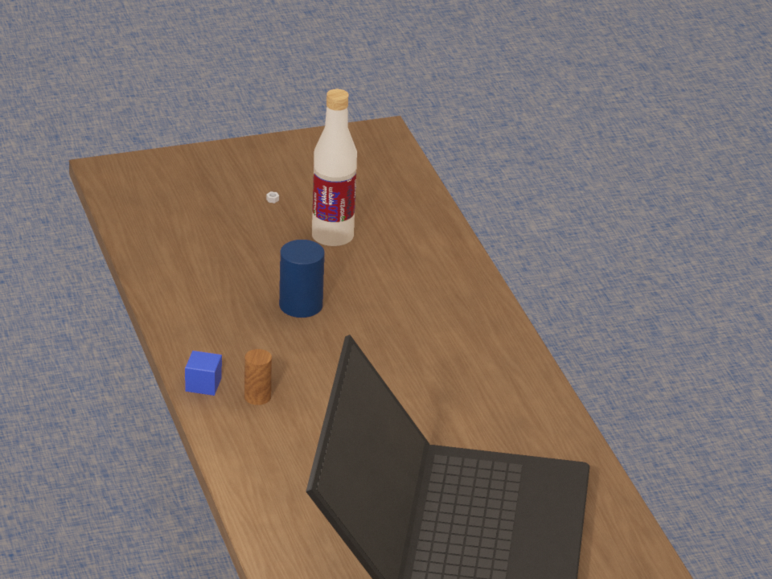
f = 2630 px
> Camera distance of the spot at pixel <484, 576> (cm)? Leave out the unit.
314
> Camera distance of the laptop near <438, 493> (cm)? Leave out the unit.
327
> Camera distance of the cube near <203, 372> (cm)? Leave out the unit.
341
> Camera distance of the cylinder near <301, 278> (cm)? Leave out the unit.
355
